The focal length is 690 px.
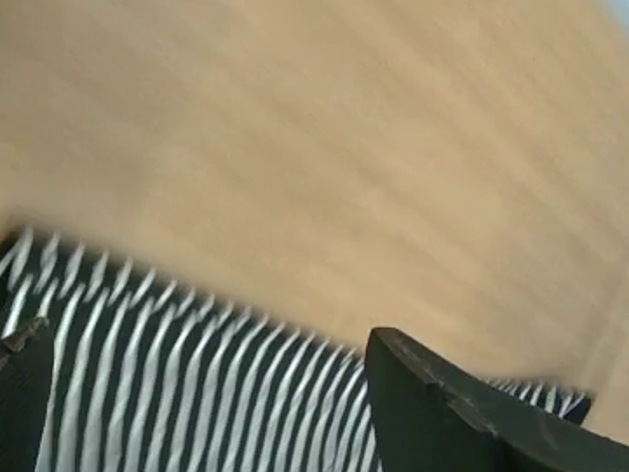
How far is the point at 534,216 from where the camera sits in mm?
407

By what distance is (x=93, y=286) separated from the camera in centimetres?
23.8

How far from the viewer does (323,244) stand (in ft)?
1.006

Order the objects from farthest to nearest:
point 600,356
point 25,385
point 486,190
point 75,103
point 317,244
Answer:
1. point 600,356
2. point 486,190
3. point 317,244
4. point 75,103
5. point 25,385

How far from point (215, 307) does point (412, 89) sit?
5.48 inches

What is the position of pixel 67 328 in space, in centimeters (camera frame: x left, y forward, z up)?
(8.8, 23.4, -3.3)

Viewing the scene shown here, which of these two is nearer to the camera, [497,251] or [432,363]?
[432,363]

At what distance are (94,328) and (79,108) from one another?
78mm

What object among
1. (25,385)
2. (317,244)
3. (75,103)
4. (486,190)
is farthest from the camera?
(486,190)

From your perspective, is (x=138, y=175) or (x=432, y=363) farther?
(x=138, y=175)

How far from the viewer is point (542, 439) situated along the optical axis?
8.8 cm

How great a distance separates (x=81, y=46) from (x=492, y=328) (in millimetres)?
275

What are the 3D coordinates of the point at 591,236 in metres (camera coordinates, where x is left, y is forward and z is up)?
(-0.171, 0.450, 0.000)

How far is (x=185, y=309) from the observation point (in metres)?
0.265

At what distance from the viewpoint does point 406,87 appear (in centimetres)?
32.4

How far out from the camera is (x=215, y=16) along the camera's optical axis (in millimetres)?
254

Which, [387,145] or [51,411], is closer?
[51,411]

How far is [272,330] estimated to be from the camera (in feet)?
0.969

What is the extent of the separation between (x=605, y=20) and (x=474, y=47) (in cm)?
11.5

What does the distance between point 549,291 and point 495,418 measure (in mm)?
354

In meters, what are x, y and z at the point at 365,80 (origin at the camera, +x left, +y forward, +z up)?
(-0.021, 0.307, 0.068)

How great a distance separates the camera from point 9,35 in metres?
0.208

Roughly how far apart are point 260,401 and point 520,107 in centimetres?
21.1
